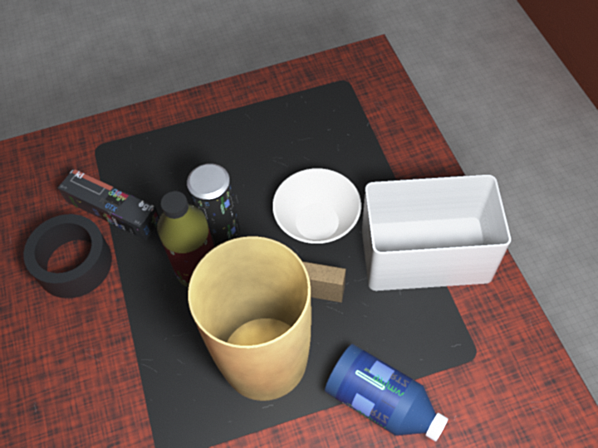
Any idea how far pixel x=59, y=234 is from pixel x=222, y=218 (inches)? 9.4
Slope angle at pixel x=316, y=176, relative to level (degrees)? 60
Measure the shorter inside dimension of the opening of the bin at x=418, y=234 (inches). 3.9
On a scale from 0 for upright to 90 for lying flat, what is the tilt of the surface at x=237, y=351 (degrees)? 0
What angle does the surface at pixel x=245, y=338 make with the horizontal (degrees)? 0
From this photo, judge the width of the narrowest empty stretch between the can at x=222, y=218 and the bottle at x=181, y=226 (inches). 0.3
